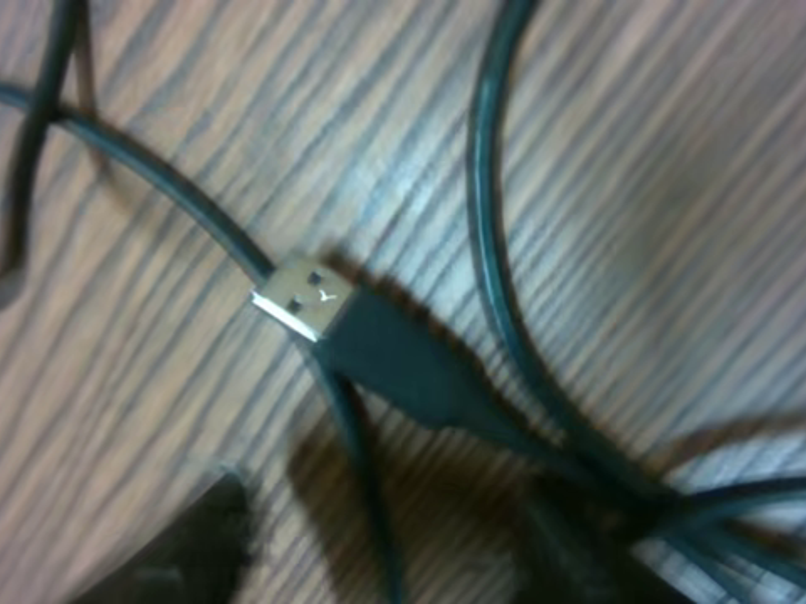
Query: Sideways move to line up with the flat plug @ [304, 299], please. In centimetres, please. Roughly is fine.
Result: left by 2cm
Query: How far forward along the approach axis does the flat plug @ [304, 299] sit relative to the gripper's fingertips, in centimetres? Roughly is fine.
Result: 2cm
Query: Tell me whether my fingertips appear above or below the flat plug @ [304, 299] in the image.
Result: below
